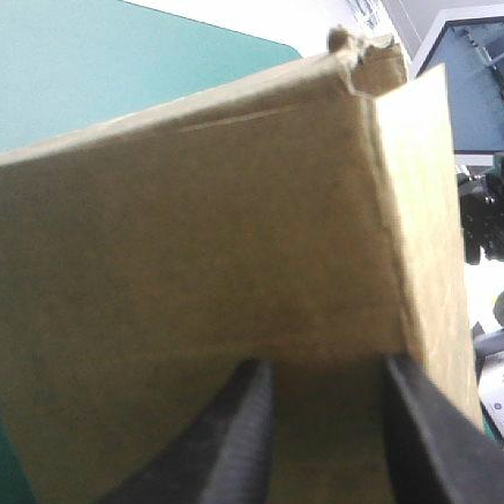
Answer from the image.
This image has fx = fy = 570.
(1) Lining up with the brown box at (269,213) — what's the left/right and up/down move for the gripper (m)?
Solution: 0.01 to the left, then 0.04 up
